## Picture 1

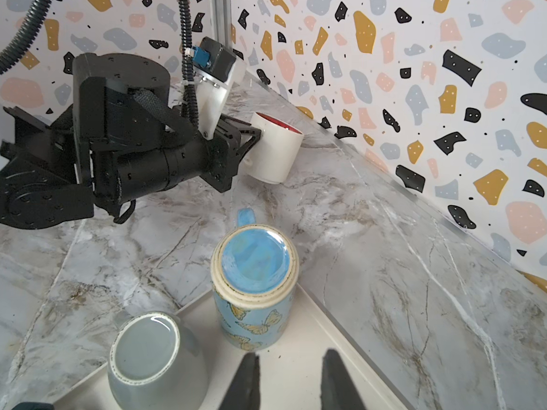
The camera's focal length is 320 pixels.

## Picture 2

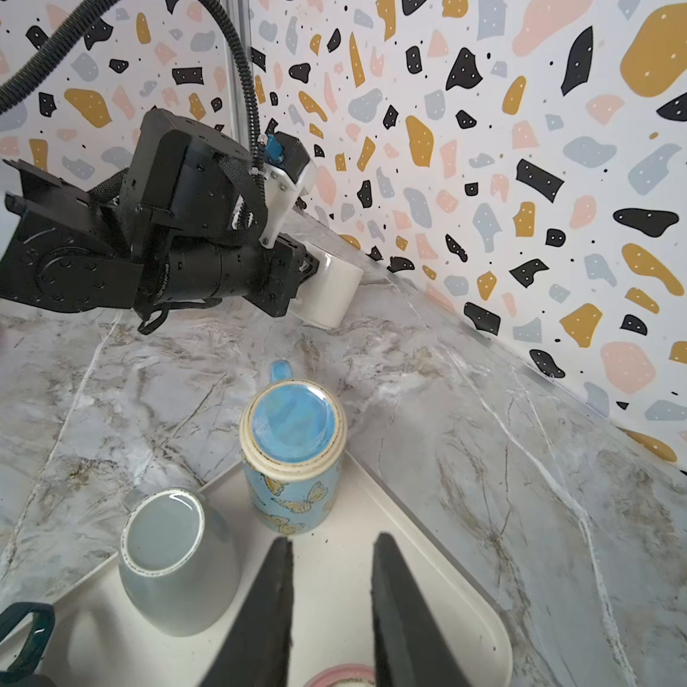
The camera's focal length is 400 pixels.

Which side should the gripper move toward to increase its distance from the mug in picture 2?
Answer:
right
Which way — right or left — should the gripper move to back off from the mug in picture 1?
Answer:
right
